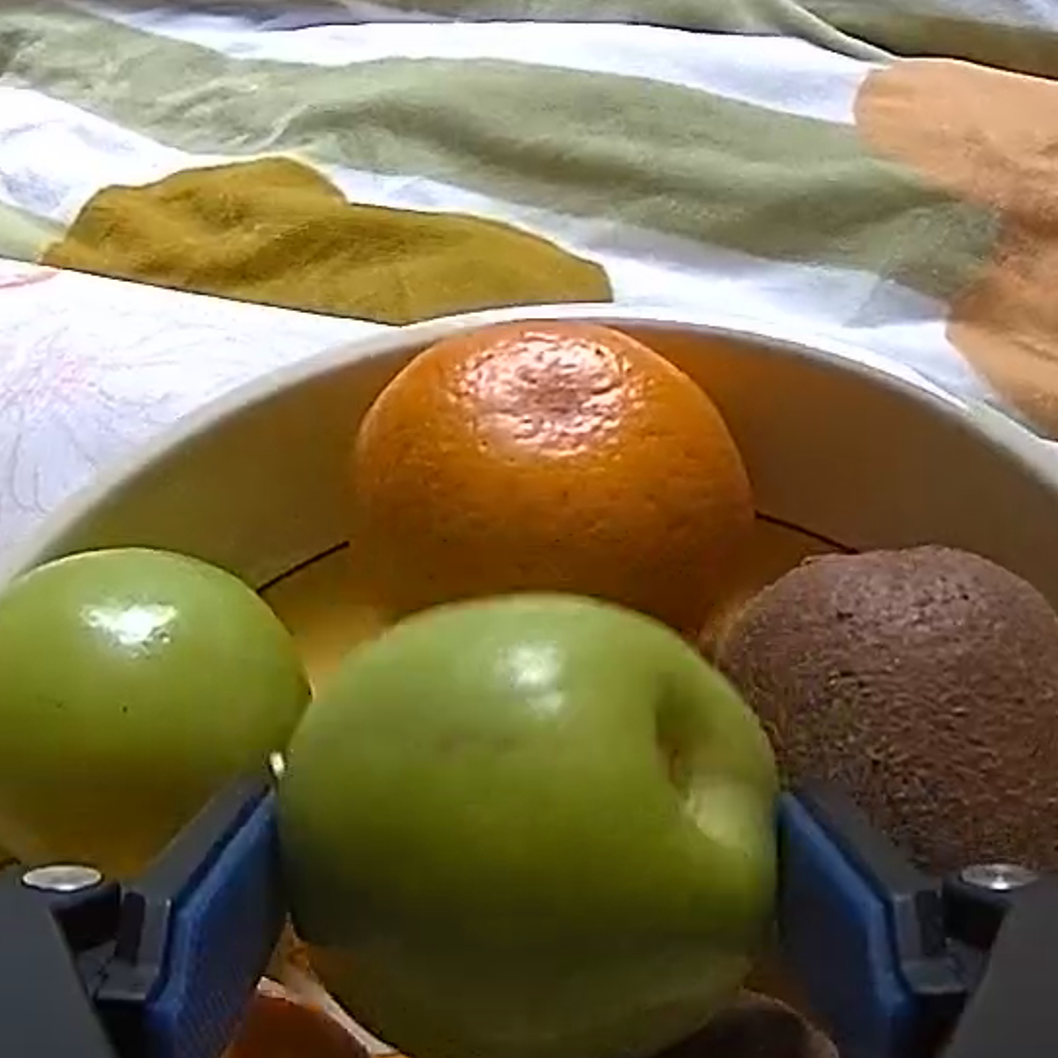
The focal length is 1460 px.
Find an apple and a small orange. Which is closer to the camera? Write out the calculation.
Apple: pixel (521, 802), depth ≈ 11.3 cm
Small orange: pixel (544, 453), depth ≈ 20.0 cm
Compare the depths: 11.3 < 20.0
Closer to the camera: apple
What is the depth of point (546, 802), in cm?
11.3
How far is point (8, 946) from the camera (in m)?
0.089
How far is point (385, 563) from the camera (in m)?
0.208
